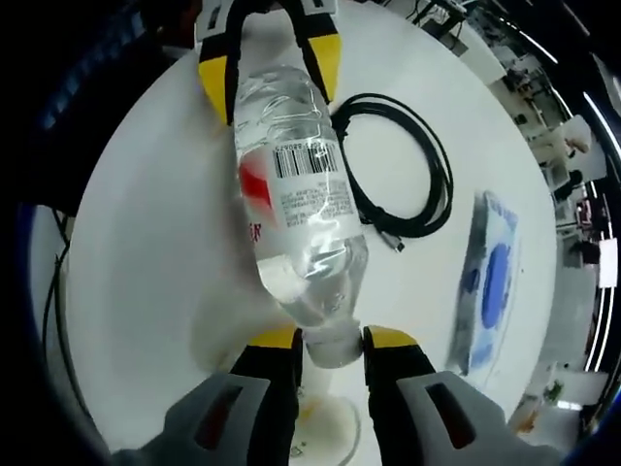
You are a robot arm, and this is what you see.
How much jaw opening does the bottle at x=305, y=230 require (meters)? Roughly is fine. 0.05m
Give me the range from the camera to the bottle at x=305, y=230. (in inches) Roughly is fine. 3in
